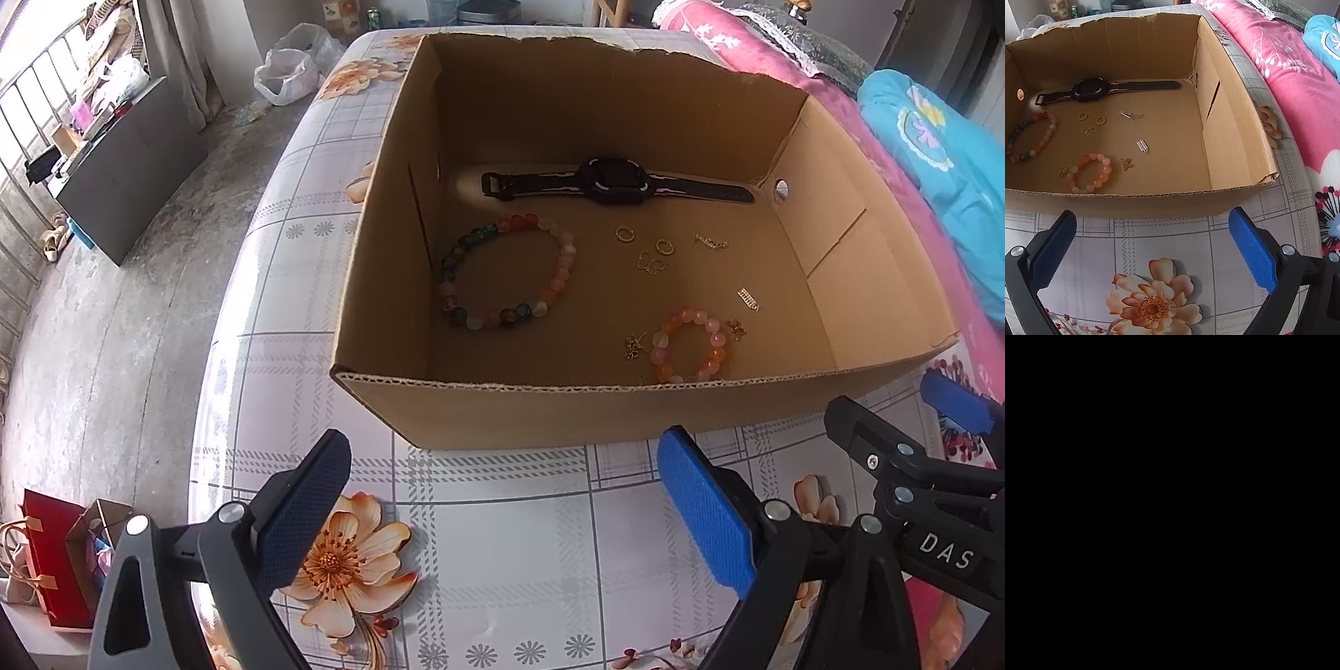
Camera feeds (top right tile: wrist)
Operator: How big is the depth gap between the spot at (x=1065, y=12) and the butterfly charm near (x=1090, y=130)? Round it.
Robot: Approx. 0.92 metres
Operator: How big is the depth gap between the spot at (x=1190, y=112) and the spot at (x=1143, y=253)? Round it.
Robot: Approx. 0.08 metres
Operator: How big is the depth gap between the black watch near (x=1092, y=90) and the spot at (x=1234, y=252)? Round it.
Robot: Approx. 0.06 metres
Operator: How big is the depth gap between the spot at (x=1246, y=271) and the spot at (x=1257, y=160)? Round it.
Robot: Approx. 0.06 metres
